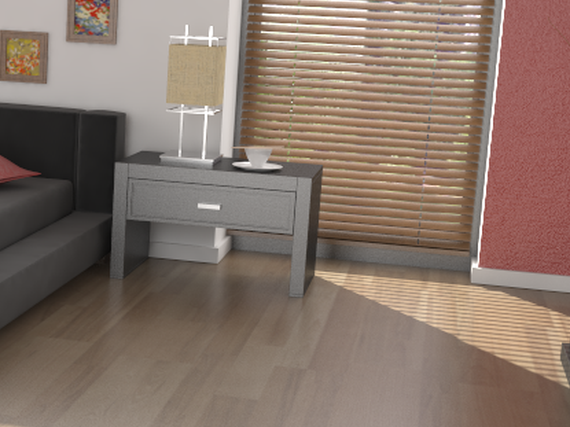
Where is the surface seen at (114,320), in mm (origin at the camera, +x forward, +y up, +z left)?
(3784, -336, 533)

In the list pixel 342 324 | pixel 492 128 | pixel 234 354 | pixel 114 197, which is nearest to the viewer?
pixel 234 354

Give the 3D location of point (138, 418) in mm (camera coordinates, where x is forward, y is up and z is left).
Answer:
(2908, -493, 353)

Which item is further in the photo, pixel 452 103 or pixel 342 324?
pixel 452 103

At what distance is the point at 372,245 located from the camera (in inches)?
194

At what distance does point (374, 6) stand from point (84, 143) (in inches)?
49.2

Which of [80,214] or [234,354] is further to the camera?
[80,214]

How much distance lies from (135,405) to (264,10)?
229 cm

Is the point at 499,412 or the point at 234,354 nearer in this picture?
the point at 499,412

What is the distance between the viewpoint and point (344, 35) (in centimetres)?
483

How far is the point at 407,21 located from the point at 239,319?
1.57 meters

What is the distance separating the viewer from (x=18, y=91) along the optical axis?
4755 mm

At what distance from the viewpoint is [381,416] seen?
3.08 m

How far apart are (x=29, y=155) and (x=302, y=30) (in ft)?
3.89

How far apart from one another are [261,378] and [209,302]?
834 millimetres

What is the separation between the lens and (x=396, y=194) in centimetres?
493

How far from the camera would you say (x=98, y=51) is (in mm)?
4692

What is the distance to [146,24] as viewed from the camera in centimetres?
465

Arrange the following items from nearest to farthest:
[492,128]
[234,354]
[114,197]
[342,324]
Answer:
[234,354], [342,324], [114,197], [492,128]

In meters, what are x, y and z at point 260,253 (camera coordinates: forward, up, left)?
(5.01, -0.16, 0.10)

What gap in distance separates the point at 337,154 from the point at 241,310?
1.11 m

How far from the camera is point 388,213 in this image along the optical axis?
493 centimetres

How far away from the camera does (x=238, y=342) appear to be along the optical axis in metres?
3.65
